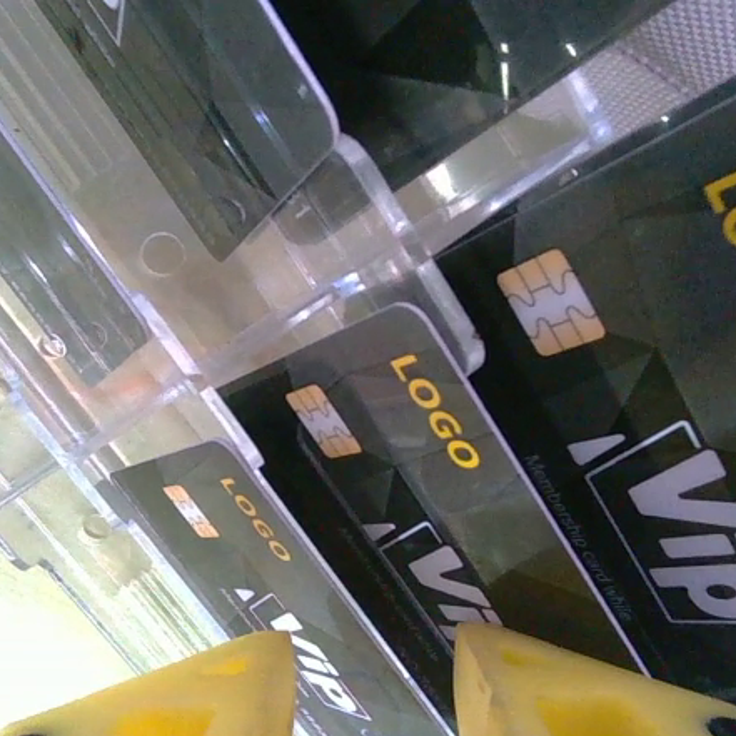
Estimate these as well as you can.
To land the fingertips on the dark credit card at <678, 309>, translate the gripper 2.9 centimetres right, 5.4 centimetres up and 0.9 centimetres back.
